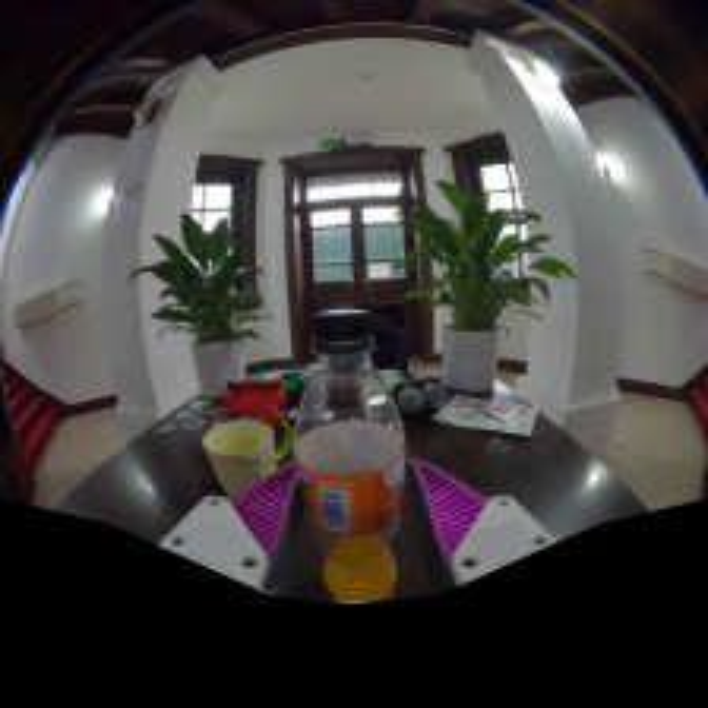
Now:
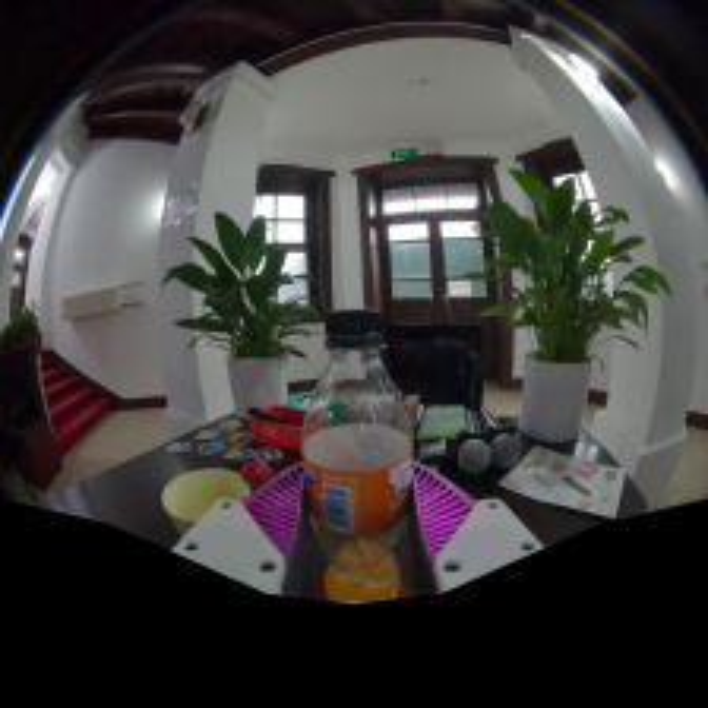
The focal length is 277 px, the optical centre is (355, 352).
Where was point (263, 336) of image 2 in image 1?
[224, 323]
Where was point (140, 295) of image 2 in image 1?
[79, 294]
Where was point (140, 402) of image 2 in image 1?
[88, 406]
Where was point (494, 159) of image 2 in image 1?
[422, 150]
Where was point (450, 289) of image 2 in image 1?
[370, 272]
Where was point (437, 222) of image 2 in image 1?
[359, 209]
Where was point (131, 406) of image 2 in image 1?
[79, 411]
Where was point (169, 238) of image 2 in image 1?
[114, 234]
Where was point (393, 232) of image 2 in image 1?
[316, 218]
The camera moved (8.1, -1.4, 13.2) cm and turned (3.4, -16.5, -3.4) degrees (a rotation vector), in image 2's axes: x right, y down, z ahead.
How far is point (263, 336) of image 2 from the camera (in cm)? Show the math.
In image 1: (224, 323)
Lens distortion: too large to triangulate
Depth ≈ 64.7 cm
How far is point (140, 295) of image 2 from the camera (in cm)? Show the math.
In image 1: (79, 294)
Lens distortion: too large to triangulate
Depth ≈ 251.9 cm
